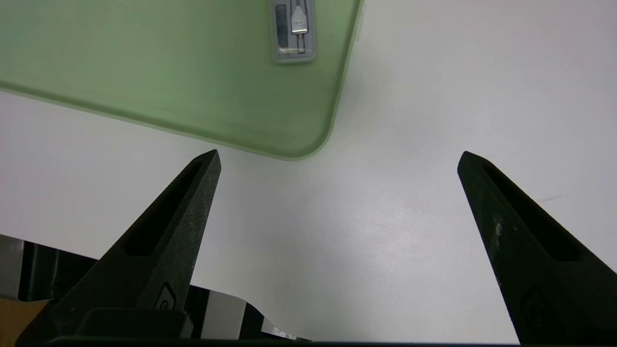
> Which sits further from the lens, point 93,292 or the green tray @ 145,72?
The green tray @ 145,72, by depth.
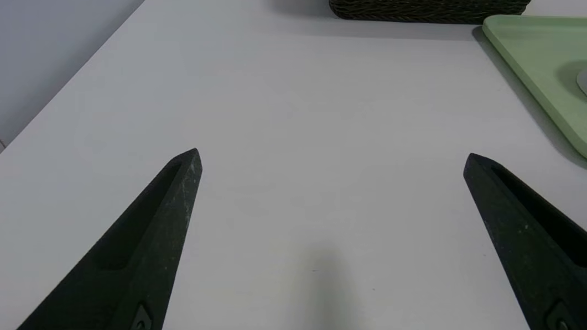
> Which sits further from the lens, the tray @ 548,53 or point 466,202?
The tray @ 548,53, by depth.
